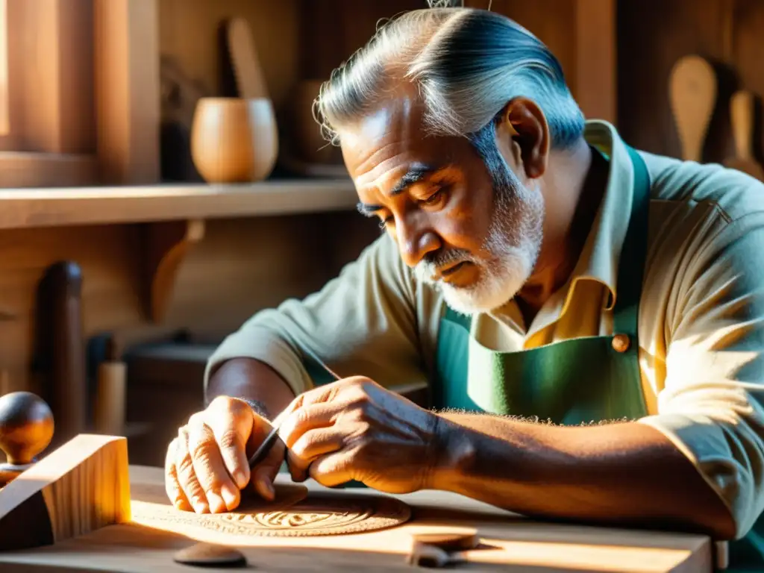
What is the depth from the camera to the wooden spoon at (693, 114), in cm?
294.1
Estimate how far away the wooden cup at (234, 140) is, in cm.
271.9
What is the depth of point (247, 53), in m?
3.078
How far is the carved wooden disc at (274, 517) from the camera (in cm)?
153.4
